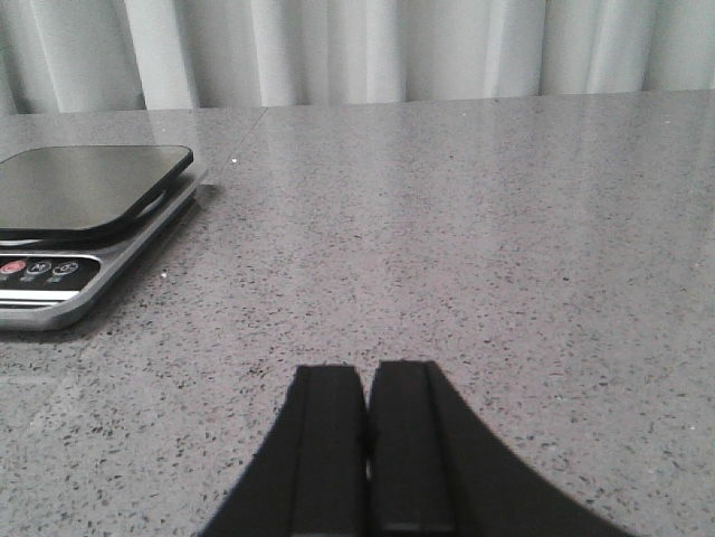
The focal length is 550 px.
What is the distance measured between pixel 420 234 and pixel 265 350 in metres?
0.142

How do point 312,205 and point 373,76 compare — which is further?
point 373,76

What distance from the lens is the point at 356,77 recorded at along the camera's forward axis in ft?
2.264

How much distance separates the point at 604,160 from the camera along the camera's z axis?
457 millimetres

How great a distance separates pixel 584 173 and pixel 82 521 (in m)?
0.399

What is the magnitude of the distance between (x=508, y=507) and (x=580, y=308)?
231 millimetres

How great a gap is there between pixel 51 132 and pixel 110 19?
168 mm

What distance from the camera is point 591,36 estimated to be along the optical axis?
25.97 inches

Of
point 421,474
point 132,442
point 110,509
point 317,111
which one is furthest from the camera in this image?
point 317,111

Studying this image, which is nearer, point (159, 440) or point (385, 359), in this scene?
point (159, 440)

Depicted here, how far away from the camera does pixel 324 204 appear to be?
40.6cm

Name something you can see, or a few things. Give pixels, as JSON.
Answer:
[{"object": "scale", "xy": [84, 218]}]

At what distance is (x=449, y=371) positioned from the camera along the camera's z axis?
0.783 feet

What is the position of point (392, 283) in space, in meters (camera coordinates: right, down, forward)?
(0.022, 0.016, 0.304)

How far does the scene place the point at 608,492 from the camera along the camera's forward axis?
0.602 feet

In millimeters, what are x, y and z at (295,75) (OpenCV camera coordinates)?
(-72, -221, 678)

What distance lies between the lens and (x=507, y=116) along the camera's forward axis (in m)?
0.591

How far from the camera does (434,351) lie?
0.822 ft
